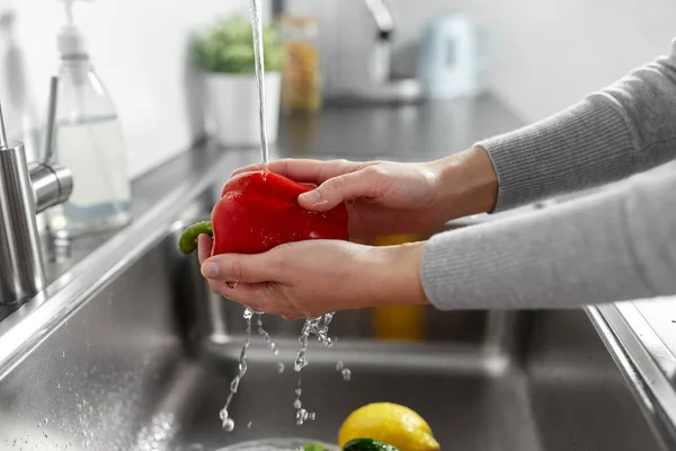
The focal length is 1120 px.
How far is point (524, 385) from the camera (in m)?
1.383
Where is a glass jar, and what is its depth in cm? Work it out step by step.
Pixel: (300, 64)
Opposite edges: (299, 16), (302, 112)
Apparent size = sqrt((302 - 299)^2 + (112 - 16)^2) = 96 px
True size: about 18.3 cm
Depth = focal length * true size / apparent size = 1120 * 18.3 / 96 = 213.5 cm
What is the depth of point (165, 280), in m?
1.375
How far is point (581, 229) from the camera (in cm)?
103.9
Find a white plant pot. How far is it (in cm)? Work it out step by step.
Pixel: (242, 107)
Opposite edges: (208, 73), (276, 140)
Apparent size = sqrt((276 - 208)^2 + (140 - 73)^2) = 95 px
True size: about 14.9 cm
Depth = focal length * true size / apparent size = 1120 * 14.9 / 95 = 175.7 cm
